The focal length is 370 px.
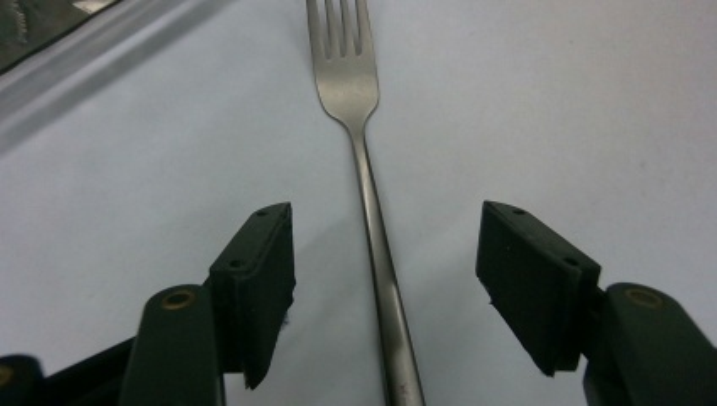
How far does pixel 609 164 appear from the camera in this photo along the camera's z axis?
0.463 ft

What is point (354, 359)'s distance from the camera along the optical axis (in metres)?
0.13

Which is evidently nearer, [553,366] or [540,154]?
[553,366]

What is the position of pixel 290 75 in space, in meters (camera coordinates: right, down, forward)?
(-0.026, -0.049, 0.140)

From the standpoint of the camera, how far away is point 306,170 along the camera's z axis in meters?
0.14

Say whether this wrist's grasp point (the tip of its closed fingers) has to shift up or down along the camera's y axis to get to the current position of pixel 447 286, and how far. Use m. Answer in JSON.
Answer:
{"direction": "down", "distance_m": 0.022}

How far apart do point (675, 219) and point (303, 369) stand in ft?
0.49

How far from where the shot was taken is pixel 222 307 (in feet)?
0.23

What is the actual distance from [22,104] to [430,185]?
5.98 inches

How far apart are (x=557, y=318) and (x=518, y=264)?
0.043 ft

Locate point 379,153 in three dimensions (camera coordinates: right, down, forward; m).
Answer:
(0.008, -0.019, 0.138)

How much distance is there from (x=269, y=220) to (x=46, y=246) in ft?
0.31

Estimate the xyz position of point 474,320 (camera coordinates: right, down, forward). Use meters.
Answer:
(0.041, 0.042, 0.131)

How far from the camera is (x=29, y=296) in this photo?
0.12m

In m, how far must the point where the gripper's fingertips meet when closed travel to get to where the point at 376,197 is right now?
0.02

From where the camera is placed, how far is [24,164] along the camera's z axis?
0.426ft

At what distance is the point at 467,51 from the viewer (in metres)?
0.14

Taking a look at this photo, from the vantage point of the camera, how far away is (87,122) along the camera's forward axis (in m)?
0.13

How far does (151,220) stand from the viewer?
12.9cm

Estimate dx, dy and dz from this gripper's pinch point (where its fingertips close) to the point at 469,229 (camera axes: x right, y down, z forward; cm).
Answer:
(3.1, 0.2, 2.2)

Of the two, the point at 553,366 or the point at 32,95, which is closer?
the point at 553,366

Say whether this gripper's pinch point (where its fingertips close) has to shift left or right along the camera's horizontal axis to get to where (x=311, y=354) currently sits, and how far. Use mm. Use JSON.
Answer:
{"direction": "left", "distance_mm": 26}

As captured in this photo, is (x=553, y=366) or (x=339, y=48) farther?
(x=339, y=48)

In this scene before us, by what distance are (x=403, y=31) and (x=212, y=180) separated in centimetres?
9.3

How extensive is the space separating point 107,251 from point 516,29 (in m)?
0.18
